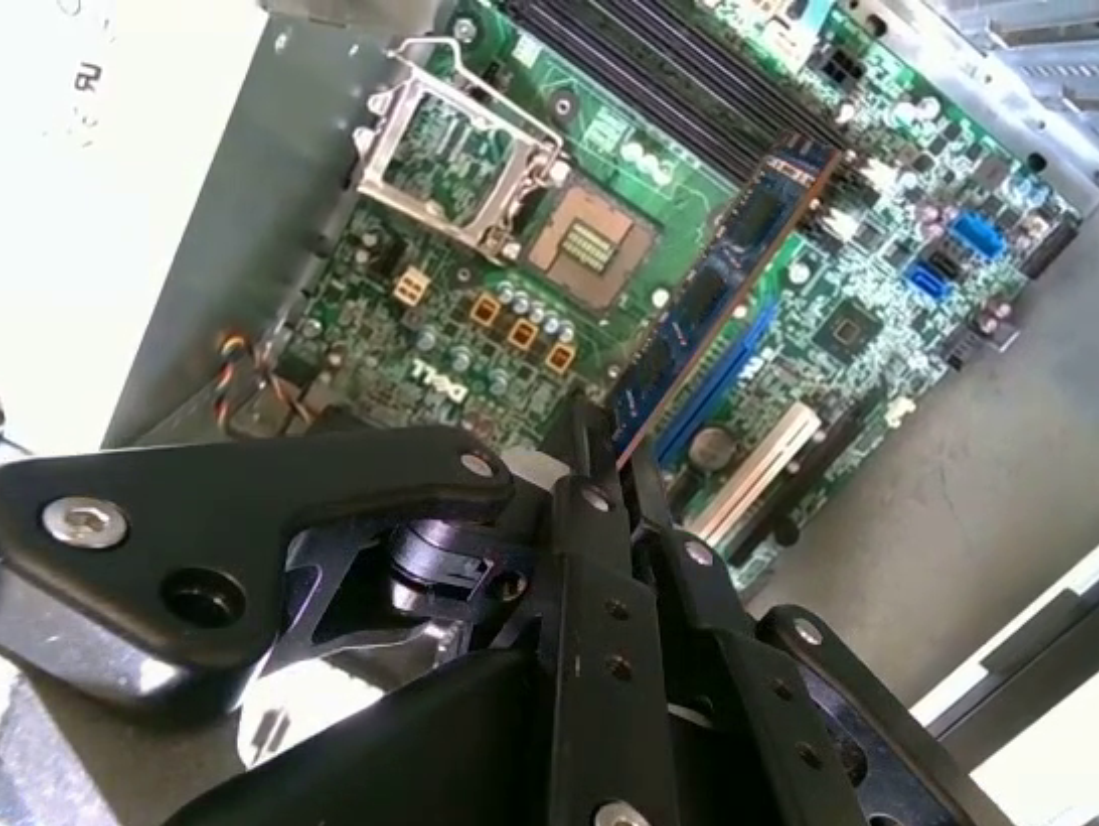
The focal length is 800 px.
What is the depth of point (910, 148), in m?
0.298
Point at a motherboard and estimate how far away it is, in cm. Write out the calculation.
Pixel: (633, 212)
Edges: (370, 124), (962, 363)
Apparent span = sqrt((962 - 370)^2 + (363 - 124)^2) = 638 px
Physical span: about 25.1 cm
Depth = focal length * physical span / apparent span = 800 * 25.1 / 638 = 31.5 cm
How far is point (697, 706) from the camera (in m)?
0.094
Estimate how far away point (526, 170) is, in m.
0.300
